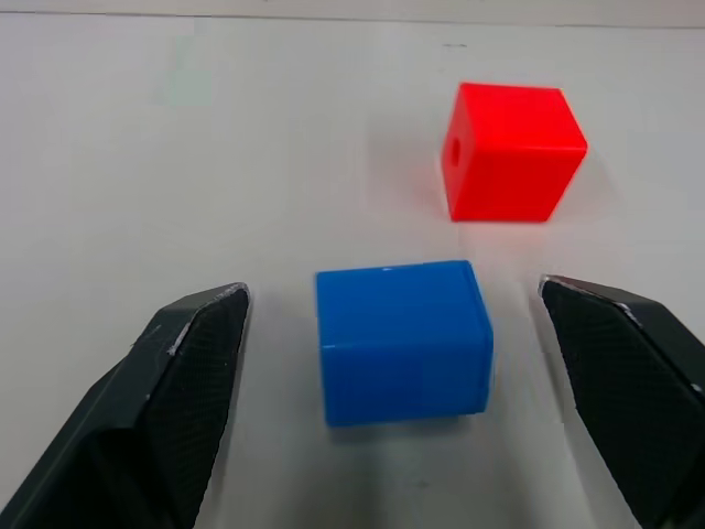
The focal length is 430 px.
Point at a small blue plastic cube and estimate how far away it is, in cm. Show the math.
Location: (402, 338)
Endpoints: (320, 350), (493, 335)
Apparent size = sqrt((493 - 320)**2 + (350 - 335)**2) = 174 px
True size ~ 3.2 cm
Depth = focal length * true size / apparent size = 430 * 3.2 / 174 = 7.9 cm
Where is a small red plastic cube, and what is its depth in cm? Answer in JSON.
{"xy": [510, 150], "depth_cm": 10.9}
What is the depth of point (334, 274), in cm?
8.8
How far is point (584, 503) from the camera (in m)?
0.086
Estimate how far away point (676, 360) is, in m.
0.061
